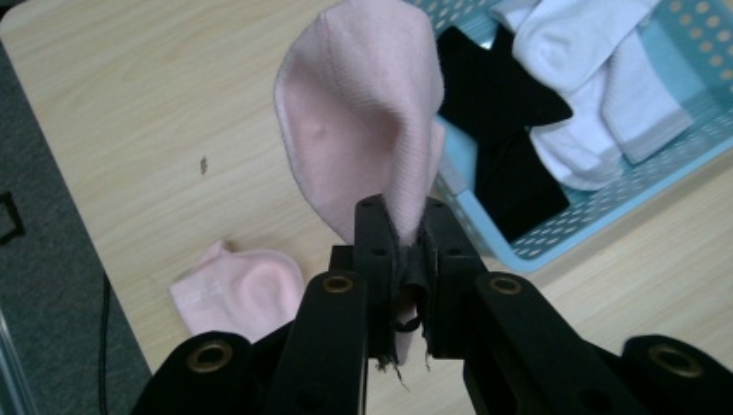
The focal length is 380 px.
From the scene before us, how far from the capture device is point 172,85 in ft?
1.108

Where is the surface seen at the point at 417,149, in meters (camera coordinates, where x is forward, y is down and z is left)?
(0.092, -0.014, -0.012)

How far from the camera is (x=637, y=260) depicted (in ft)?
1.073

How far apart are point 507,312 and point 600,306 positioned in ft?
1.043

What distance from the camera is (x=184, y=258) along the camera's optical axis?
31.6cm

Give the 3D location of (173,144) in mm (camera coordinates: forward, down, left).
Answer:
(330, -56, 170)

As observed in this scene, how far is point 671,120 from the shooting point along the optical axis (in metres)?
0.333

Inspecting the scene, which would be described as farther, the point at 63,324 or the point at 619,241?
the point at 63,324

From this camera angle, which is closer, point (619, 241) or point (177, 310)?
point (177, 310)

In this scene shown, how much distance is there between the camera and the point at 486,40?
1.142ft

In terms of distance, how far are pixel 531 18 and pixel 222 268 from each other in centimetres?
34.0

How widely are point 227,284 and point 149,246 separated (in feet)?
0.265

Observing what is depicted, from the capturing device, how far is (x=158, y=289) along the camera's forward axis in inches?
12.27

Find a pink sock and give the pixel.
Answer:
(363, 111)

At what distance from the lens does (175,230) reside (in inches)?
12.56

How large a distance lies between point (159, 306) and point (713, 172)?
502 millimetres

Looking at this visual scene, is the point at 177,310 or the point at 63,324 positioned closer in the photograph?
the point at 177,310

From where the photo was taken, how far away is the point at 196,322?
29.6cm
